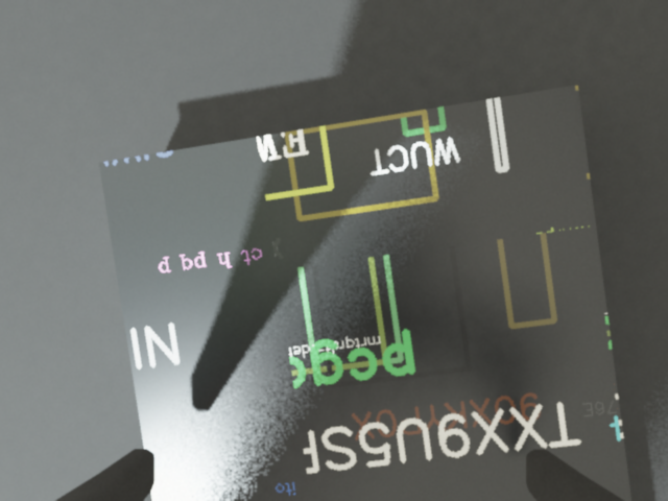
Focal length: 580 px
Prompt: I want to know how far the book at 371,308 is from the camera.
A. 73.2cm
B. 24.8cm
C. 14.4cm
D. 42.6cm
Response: C

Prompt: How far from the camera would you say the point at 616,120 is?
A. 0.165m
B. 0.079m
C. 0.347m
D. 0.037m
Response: A

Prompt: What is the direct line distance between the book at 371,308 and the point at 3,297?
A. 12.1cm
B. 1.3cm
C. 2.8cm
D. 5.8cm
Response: A

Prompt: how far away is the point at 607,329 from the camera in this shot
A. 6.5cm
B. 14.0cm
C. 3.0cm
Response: B

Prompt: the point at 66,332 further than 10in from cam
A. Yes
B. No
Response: B

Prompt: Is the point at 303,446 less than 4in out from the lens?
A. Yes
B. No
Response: B

